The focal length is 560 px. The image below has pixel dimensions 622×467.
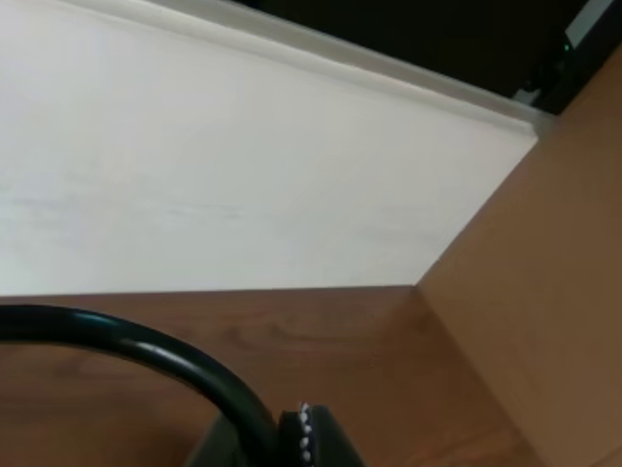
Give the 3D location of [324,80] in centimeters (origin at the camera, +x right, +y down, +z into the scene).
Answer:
(1.4, -16.9, 62.2)

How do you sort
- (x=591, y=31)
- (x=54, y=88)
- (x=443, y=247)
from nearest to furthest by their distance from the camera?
(x=54, y=88), (x=591, y=31), (x=443, y=247)

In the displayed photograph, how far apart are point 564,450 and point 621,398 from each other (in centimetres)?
13.0

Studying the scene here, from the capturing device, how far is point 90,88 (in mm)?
491

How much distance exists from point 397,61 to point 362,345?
433 millimetres

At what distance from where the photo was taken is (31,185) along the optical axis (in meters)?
0.532

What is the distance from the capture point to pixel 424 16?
718 mm

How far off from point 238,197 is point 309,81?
6.62 inches

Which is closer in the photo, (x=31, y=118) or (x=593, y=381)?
(x=31, y=118)

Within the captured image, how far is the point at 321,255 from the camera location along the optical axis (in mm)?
878

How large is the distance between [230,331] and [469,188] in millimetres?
464

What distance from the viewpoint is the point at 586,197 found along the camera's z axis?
87.0 cm

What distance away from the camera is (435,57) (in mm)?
780

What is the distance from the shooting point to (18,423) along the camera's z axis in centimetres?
52.1

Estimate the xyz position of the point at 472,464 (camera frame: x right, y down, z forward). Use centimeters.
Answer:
(23.3, 33.5, 82.1)

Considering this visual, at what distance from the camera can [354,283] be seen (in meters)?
0.996

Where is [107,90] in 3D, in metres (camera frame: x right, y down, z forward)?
(-0.186, -0.131, 0.501)

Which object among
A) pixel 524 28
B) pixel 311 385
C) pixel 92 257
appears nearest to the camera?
pixel 92 257

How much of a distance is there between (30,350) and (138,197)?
203 mm

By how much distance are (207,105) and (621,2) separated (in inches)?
25.84

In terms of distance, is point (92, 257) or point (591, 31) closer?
point (92, 257)

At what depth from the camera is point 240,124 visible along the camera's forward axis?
0.609 meters

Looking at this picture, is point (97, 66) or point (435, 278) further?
point (435, 278)
